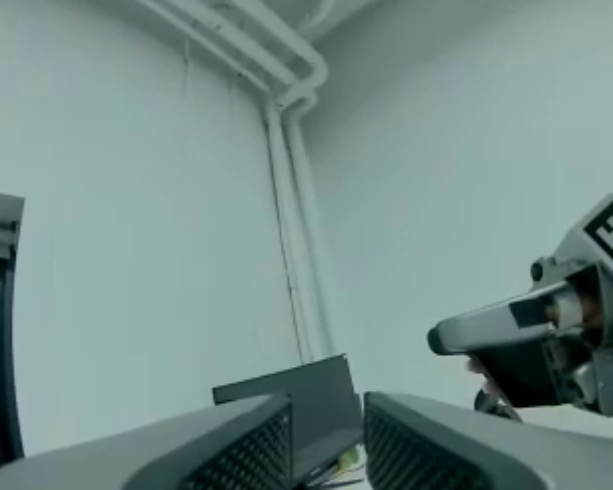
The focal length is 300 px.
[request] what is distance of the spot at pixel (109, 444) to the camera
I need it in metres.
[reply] 0.068 metres.
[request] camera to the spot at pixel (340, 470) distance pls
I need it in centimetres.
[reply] 101.4 centimetres.
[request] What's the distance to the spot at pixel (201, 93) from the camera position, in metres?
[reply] 1.459 metres.
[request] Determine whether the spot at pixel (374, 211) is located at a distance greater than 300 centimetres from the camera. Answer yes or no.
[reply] No.
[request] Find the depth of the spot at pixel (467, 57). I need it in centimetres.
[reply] 143.8 centimetres.
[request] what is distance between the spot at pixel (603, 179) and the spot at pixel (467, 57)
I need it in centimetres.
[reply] 100.4 centimetres.
